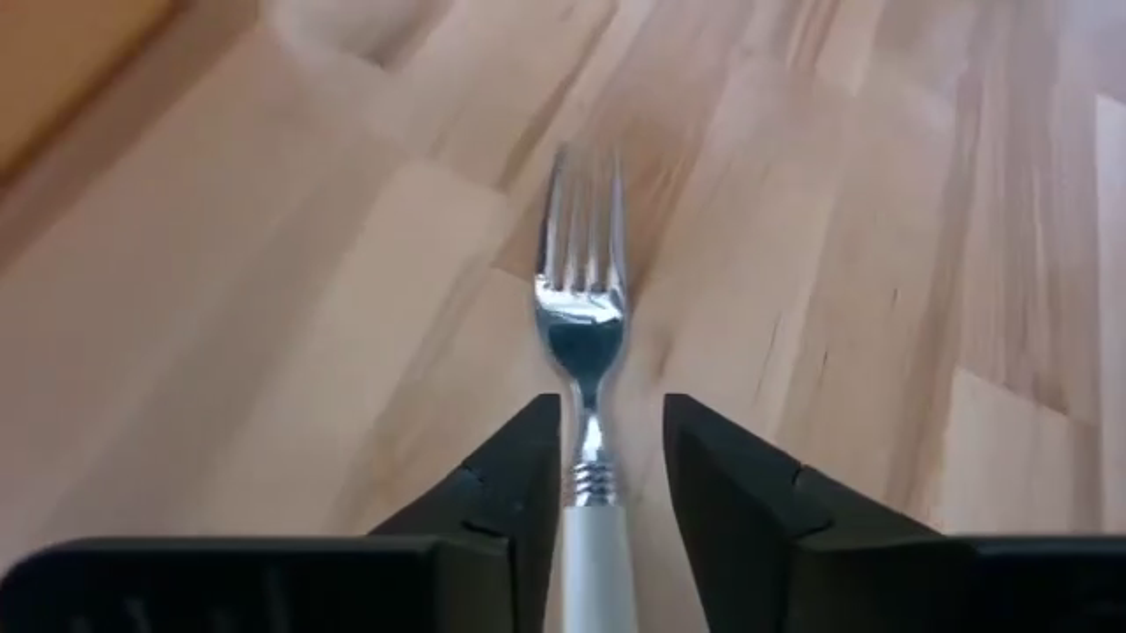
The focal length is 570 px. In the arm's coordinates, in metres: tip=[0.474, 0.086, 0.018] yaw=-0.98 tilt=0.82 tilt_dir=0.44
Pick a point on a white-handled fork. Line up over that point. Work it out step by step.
White-handled fork: pixel (581, 269)
Spot straight below the gripper: (595, 449)
Gap right in the picture ≈ -0.003 m
Gap up in the picture ≈ 0.046 m
Picture right, in the arm's axes = (cos(yaw), sin(yaw)) = (cos(-0.98), sin(-0.98)) = (0.557, -0.830)
Picture up, in the arm's axes = (-sin(yaw), cos(yaw)) = (0.830, 0.557)
Move = gap right × picture right + gap up × picture up = -0.003 × (0.557, -0.830) + 0.046 × (0.830, 0.557) = (0.037, 0.028) m
Target = tip + move = (0.474, 0.086) + (0.037, 0.028) = (0.511, 0.114) m
Distance to move = √(0.037² + 0.028²) = 0.046 m
Lined up to begin with (within 0.02 m)? 0.046 ≥ 0.02, so no
